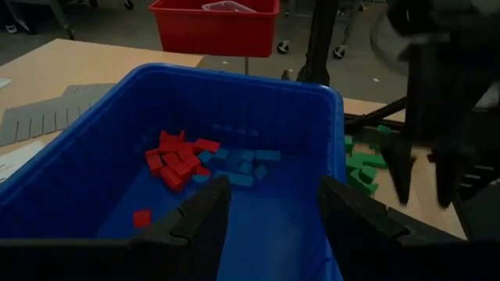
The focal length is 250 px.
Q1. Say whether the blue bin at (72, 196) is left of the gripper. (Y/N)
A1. Y

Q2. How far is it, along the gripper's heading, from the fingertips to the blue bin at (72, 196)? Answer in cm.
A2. Only counting the approach direction, the blue bin at (72, 196) is forward of the fingertip plane by 25.9 centimeters.

